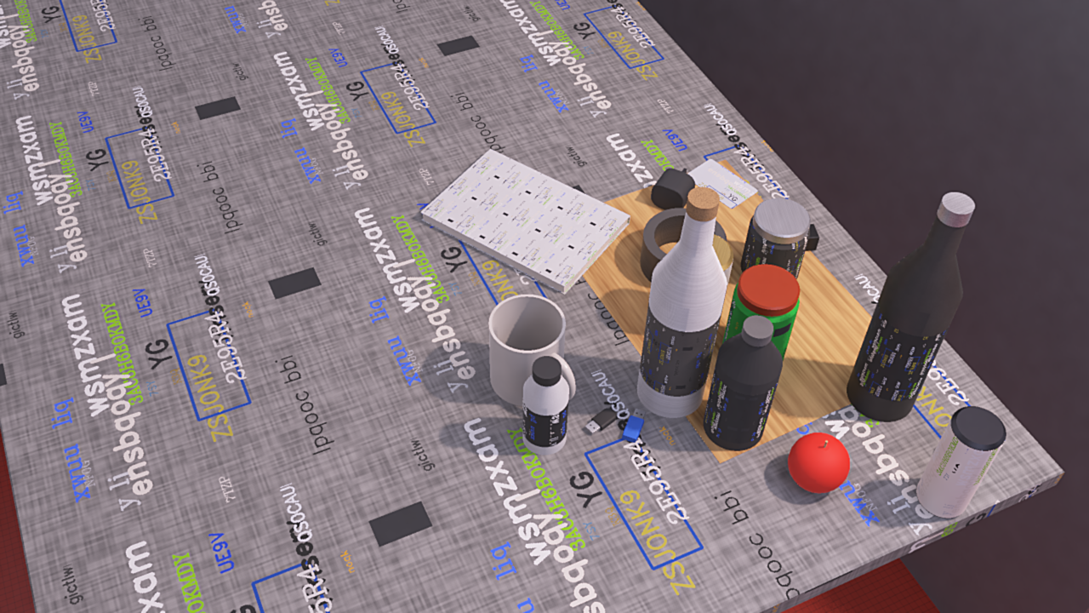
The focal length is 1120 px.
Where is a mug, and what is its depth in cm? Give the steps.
Position in the image: (524, 333)
Endpoints: (489, 354), (564, 344)
Span in the image = sqrt((564 - 489)^2 + (354 - 344)^2) = 76 px
Actual span ≈ 8.3 cm
Depth = focal length * actual span / span in the image = 1120 * 8.3 / 76 = 122.3 cm
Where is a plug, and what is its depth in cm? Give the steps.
Position in the image: (672, 189)
Endpoints: (662, 209), (683, 169)
Span in the image = sqrt((683 - 662)^2 + (209 - 169)^2) = 45 px
Actual span ≈ 5.8 cm
Depth = focal length * actual span / span in the image = 1120 * 5.8 / 45 = 144.4 cm
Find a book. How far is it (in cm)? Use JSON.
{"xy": [527, 220], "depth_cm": 143.8}
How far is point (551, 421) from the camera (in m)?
1.174
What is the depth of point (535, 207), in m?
1.454
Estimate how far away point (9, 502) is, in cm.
224.9
